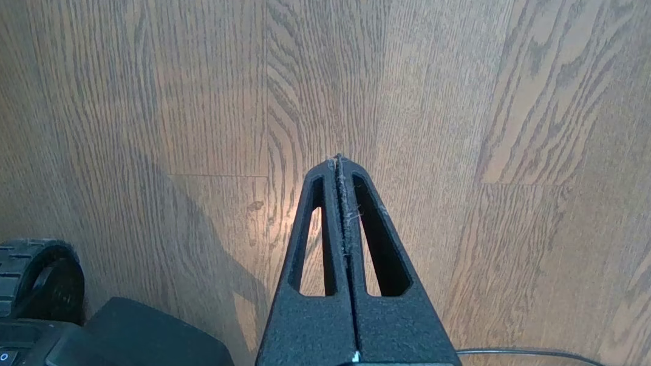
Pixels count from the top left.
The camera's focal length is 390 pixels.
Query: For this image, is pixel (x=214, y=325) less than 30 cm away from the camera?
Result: no
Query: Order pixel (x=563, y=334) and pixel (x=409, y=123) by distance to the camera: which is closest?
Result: pixel (x=409, y=123)
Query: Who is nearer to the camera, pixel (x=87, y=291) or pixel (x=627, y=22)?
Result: pixel (x=627, y=22)
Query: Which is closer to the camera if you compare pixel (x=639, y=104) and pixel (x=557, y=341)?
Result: pixel (x=639, y=104)
